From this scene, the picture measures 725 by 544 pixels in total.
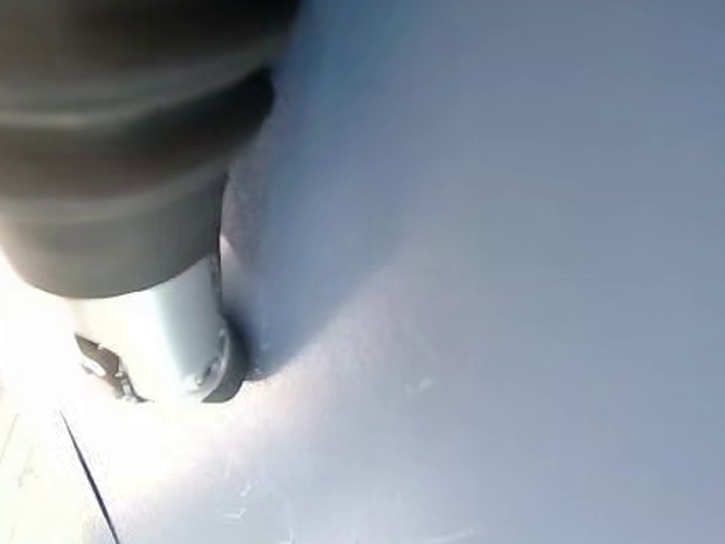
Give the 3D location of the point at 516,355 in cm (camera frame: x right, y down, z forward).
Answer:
(2.5, 1.3, 8.5)

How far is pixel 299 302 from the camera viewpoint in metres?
0.103

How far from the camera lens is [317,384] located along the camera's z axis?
0.112m

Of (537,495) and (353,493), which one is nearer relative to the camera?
(537,495)

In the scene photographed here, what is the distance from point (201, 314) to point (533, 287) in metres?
0.055

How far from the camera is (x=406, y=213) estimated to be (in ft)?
0.281

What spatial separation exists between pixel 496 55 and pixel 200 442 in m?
0.129

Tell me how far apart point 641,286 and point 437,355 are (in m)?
0.035

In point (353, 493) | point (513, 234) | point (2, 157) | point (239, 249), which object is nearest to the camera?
point (2, 157)

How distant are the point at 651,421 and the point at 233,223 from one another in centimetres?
7.7

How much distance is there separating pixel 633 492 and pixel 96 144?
90mm

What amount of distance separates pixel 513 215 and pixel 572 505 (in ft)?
0.167

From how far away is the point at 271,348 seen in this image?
109 mm

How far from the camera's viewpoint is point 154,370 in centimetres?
9.2

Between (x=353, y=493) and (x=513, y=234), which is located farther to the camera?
(x=353, y=493)

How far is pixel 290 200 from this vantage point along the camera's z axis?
97 mm

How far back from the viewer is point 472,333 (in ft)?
0.287

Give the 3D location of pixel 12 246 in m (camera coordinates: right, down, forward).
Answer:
(-0.048, -0.003, 0.070)

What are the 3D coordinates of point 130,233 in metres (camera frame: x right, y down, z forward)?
(-0.031, -0.005, 0.070)

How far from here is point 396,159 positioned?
0.272 feet

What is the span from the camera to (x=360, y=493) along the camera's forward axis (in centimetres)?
12.0

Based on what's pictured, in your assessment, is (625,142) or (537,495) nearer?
(625,142)

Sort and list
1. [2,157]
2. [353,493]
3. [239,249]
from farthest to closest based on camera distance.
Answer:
[353,493], [239,249], [2,157]
